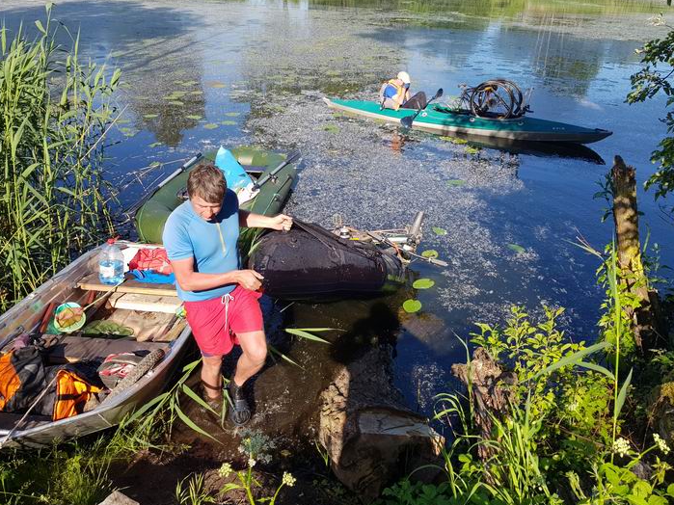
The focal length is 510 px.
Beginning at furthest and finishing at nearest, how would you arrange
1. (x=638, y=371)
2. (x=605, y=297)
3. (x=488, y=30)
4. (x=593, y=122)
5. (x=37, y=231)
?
1. (x=488, y=30)
2. (x=593, y=122)
3. (x=605, y=297)
4. (x=37, y=231)
5. (x=638, y=371)

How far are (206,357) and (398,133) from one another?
6969mm

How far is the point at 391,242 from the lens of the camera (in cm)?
506

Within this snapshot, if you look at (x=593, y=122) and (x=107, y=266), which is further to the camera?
(x=593, y=122)

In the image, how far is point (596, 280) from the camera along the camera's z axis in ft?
16.9

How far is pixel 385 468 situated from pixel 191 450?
3.85ft

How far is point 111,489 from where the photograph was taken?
2.78 metres

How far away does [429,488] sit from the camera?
2053 mm

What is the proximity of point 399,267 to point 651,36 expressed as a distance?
61.9 ft

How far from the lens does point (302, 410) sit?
3481 mm

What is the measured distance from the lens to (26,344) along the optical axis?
318 centimetres

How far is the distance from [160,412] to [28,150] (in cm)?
264

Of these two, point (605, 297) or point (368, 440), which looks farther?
point (605, 297)

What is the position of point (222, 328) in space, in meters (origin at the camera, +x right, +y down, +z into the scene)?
(-0.68, 0.45, 3.02)

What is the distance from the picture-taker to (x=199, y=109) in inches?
375

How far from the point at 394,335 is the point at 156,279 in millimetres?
2034

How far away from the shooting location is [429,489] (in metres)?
2.05

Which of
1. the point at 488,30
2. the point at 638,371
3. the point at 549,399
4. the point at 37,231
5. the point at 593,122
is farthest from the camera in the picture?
the point at 488,30

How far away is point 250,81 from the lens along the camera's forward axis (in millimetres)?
11410

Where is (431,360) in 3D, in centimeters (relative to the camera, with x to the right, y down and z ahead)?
(76, 87, 410)

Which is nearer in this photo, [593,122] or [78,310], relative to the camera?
[78,310]

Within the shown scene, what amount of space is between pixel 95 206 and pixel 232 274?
9.26ft

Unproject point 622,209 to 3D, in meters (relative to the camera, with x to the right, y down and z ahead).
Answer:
(1.89, -0.28, 3.32)
